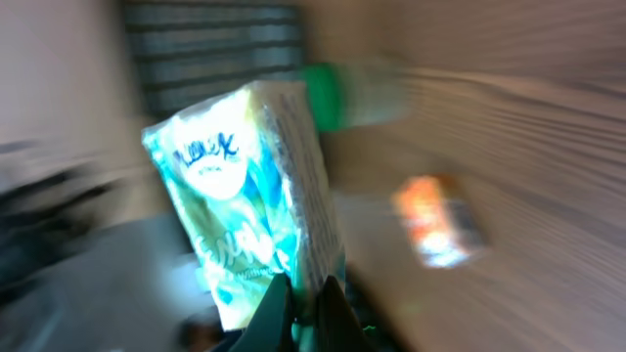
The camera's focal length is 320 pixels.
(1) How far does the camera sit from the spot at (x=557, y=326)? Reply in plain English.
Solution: The camera's distance to the spot at (x=557, y=326) comes out to 8.3 inches.
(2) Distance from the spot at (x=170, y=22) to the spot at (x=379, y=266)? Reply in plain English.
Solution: Between the spot at (x=379, y=266) and the spot at (x=170, y=22), the distance is 17.3 inches.
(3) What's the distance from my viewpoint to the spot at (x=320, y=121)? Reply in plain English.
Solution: The spot at (x=320, y=121) has a depth from the camera of 12.0 inches.
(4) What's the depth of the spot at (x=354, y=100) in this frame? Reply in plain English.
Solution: The camera is separated from the spot at (x=354, y=100) by 11.3 inches.
